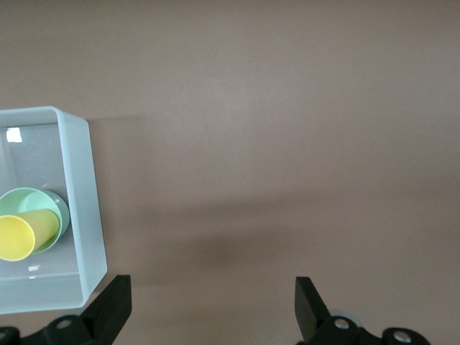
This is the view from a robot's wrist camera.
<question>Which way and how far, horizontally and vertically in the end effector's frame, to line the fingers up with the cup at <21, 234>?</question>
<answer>Left 313 millimetres and down 51 millimetres.</answer>
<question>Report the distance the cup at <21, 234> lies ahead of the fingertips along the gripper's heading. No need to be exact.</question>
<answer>255 millimetres.</answer>
